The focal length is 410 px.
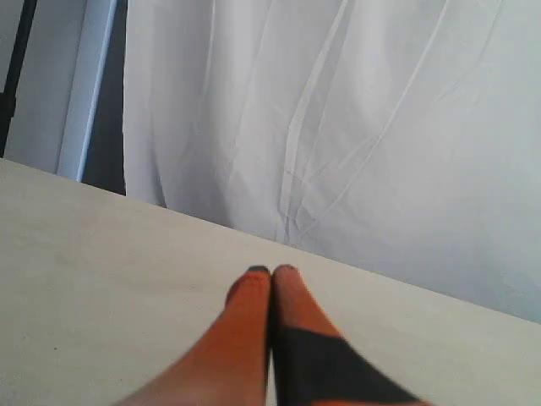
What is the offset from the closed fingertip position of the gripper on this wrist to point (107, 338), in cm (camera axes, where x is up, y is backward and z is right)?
(-11.5, -27.9, -15.6)

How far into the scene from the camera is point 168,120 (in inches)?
31.36

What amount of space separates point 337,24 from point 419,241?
43.7 cm

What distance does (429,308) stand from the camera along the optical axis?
0.66 m

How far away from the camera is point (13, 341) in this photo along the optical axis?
362mm

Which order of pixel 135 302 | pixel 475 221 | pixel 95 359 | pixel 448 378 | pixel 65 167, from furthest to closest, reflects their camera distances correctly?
pixel 65 167 > pixel 475 221 > pixel 448 378 > pixel 135 302 > pixel 95 359

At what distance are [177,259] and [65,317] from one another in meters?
0.17

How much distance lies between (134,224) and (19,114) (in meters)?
0.49

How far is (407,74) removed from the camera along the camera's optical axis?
2.400ft

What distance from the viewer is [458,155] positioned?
765 millimetres

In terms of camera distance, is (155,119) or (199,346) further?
(155,119)

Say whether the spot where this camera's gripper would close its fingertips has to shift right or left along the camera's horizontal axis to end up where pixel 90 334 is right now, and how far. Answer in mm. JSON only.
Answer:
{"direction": "left", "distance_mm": 171}

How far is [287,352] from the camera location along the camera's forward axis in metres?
0.07

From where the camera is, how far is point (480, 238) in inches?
32.00

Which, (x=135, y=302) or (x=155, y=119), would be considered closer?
(x=135, y=302)

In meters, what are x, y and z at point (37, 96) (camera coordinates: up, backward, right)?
(0.191, -0.916, -0.505)

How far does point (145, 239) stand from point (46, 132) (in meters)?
0.55

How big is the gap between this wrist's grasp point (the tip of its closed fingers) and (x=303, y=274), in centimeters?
52.2

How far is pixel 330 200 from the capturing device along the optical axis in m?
0.81

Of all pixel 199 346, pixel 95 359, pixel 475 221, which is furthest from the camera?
pixel 475 221

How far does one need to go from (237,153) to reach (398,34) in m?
0.35

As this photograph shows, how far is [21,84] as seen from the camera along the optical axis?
87.9 centimetres

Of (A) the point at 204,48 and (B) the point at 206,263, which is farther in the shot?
(A) the point at 204,48

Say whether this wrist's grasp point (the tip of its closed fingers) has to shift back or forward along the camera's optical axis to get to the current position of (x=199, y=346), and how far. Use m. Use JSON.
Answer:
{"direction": "back", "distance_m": 0.044}

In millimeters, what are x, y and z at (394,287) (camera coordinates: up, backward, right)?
(-170, -686, 205)

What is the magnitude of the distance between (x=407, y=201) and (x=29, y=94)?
0.82m

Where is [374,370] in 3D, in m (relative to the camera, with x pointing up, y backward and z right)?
(-0.031, -0.070, 0.017)
